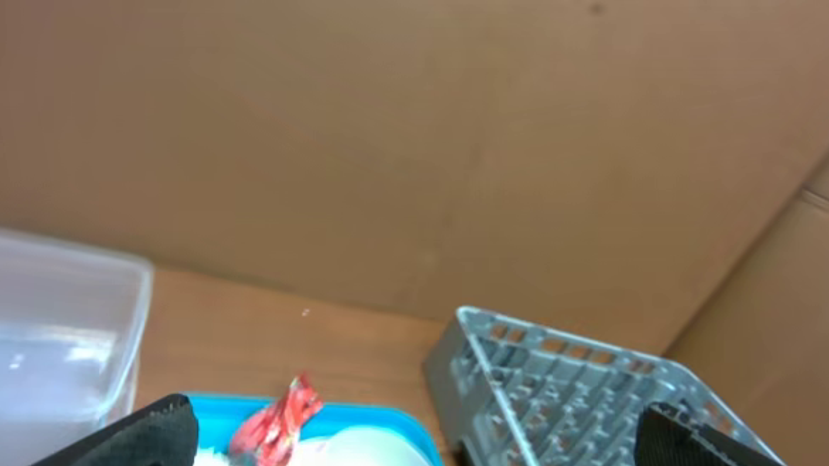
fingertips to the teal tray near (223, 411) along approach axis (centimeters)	26.3
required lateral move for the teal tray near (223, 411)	left
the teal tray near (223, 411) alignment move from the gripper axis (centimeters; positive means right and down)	(-19.0, 25.9)
